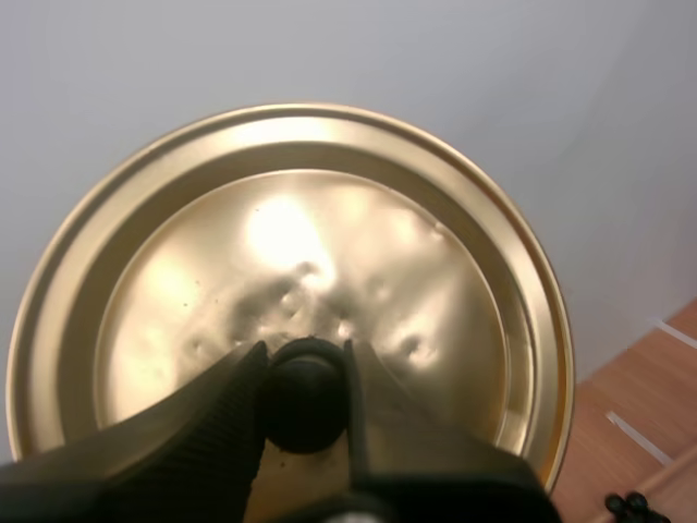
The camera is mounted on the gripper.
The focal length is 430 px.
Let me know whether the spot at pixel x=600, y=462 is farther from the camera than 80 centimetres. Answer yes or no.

No.

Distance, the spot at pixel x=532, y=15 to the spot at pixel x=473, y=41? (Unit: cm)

It's about 6.3 centimetres.

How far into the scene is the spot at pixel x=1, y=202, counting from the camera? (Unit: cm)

The depth is 26.7 centimetres.

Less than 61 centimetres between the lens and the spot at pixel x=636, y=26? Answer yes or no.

Yes.

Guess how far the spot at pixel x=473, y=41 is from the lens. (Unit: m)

About 0.349 metres.

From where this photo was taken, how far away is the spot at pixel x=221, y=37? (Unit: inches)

Estimated at 10.9 inches.

